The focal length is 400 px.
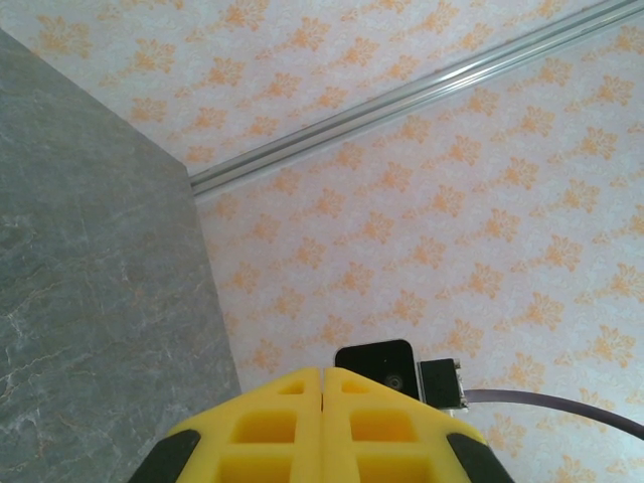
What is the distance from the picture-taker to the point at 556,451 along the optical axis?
54.0 cm

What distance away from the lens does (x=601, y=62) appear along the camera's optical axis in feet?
2.121

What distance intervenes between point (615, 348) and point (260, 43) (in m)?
0.643

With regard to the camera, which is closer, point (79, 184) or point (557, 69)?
point (79, 184)

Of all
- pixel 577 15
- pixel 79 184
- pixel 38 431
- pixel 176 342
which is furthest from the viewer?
pixel 577 15

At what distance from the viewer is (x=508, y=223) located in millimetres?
623

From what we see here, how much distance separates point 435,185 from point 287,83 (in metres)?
0.292

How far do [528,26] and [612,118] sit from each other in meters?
0.198

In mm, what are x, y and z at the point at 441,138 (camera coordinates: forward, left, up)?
(680, -214, 179)

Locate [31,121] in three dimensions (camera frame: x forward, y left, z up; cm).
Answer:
(38.0, 27.7, 11.8)

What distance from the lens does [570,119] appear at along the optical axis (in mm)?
637

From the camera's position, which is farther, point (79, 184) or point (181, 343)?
point (181, 343)

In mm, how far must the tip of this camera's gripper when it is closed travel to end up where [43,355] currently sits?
301

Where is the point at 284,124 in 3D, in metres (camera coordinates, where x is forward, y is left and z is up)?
(0.687, 0.057, 0.205)

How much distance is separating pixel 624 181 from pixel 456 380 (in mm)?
599

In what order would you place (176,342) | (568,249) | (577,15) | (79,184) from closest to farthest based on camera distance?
(79,184), (176,342), (568,249), (577,15)

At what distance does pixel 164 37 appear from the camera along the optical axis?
45.9 centimetres

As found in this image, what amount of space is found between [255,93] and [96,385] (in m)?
0.442

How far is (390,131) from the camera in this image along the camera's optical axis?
70.3 cm

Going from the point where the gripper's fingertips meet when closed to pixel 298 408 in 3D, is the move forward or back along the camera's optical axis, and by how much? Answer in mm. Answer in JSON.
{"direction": "back", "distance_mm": 22}

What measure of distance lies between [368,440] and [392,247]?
23.49 inches

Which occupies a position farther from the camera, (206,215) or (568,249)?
(206,215)

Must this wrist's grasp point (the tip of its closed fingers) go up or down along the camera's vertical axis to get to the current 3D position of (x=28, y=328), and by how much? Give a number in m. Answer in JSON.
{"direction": "down", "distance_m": 0.031}

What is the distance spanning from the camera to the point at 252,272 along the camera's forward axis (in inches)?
27.63

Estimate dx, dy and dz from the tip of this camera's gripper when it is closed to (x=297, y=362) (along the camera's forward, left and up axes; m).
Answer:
(0.552, 0.033, -0.162)

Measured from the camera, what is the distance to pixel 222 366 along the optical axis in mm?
570

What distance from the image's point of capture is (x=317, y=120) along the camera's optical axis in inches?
27.76
